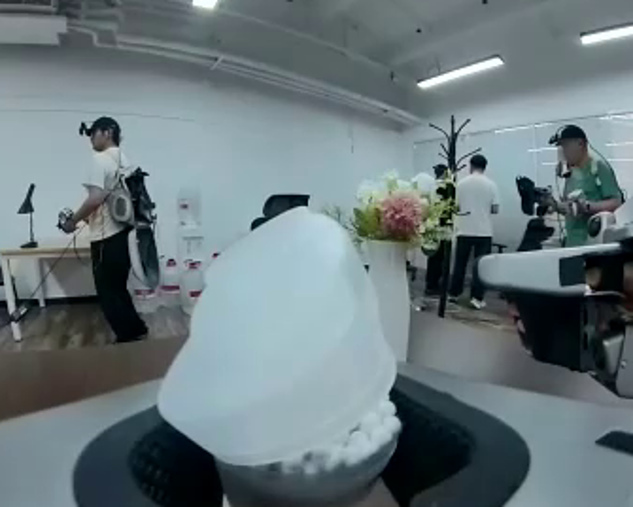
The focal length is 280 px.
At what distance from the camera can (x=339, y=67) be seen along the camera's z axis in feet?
13.020

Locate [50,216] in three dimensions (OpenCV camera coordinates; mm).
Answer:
(-2642, -316, 2159)

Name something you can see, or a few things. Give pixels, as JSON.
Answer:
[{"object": "container", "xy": [284, 341]}]

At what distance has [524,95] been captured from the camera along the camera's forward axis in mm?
3396

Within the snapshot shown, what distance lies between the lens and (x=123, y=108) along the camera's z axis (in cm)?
243.2

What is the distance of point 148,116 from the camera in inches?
102.04

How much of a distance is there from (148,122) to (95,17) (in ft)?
3.986

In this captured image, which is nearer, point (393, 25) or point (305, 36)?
point (305, 36)

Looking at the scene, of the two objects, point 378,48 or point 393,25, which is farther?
point 378,48

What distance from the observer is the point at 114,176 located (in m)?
1.470

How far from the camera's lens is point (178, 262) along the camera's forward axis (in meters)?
2.718

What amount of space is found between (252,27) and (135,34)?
1471 millimetres

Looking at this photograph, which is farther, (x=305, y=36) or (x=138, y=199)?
(x=305, y=36)

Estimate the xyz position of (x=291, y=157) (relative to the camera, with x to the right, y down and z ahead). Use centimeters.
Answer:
(-32.5, -129.2, 371.0)

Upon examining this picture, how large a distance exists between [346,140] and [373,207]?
421.0 cm

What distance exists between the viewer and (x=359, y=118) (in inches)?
174.15

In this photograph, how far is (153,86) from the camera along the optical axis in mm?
2572

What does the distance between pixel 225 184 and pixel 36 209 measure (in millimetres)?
2072
